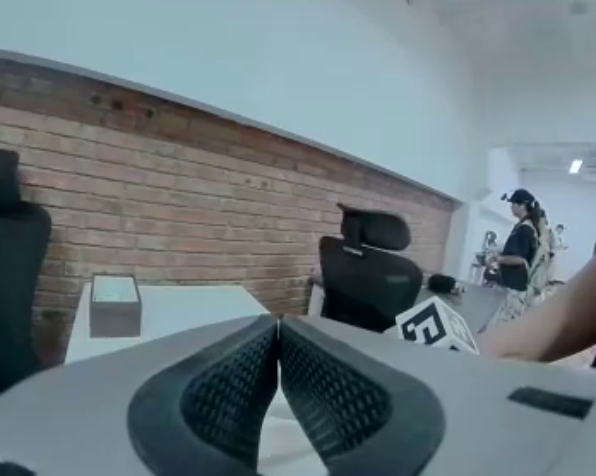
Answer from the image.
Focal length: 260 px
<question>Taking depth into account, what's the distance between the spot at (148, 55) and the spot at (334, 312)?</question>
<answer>Around 131.6 cm</answer>
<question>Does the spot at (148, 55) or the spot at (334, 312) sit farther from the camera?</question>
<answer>The spot at (334, 312)</answer>
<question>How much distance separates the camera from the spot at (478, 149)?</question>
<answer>Around 250.6 cm</answer>
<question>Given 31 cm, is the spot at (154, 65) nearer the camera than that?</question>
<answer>No</answer>
